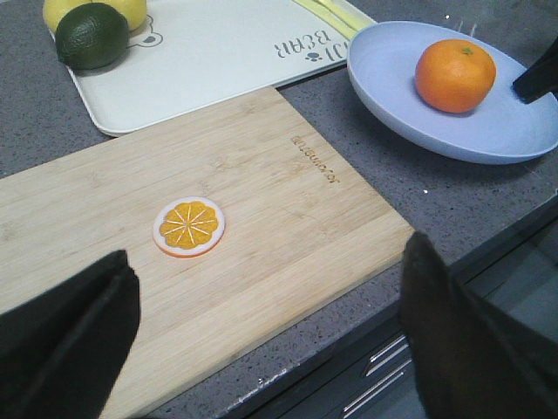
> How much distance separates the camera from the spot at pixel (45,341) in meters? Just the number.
0.072
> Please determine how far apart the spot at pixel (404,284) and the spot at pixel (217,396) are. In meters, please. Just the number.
0.211
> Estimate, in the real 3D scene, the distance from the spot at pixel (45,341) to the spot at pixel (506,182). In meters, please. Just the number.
0.417
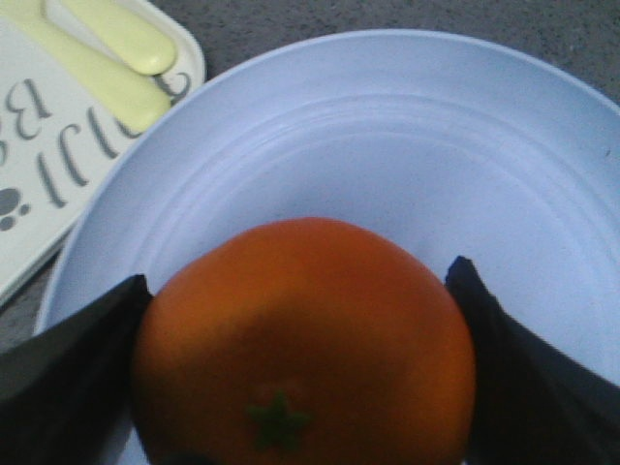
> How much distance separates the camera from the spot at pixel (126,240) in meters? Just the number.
0.176
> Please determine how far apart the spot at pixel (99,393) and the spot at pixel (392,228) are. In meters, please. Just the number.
0.127
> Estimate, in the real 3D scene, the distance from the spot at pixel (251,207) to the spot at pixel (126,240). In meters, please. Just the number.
0.048
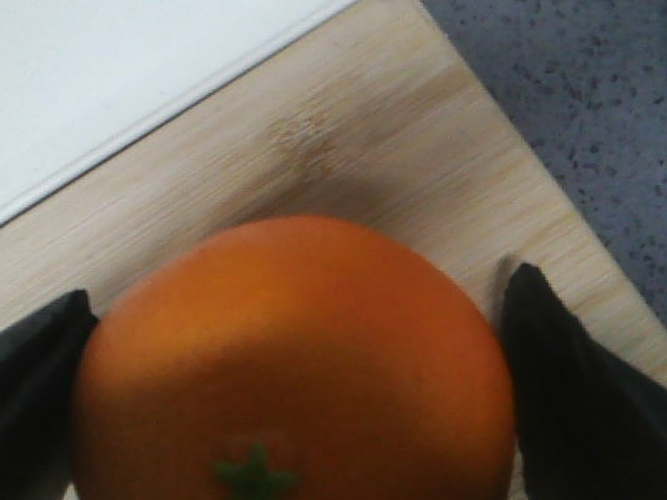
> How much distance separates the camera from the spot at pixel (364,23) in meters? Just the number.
0.151
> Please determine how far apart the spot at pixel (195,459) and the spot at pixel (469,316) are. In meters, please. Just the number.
0.043
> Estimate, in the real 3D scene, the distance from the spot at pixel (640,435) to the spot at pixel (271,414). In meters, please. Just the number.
0.043
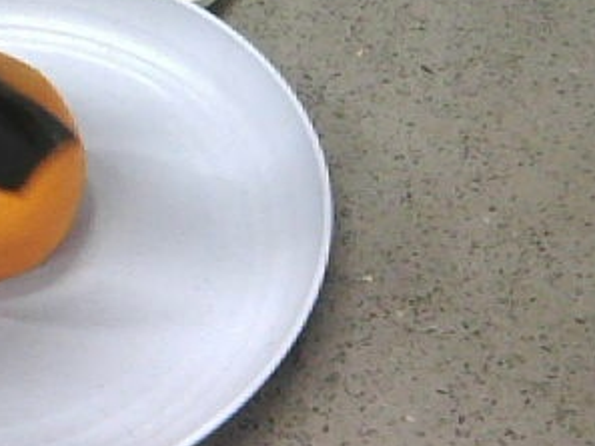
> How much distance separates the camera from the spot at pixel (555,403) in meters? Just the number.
0.316
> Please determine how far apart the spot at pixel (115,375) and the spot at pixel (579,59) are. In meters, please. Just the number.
0.245
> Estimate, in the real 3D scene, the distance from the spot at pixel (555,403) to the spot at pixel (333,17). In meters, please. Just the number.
0.191
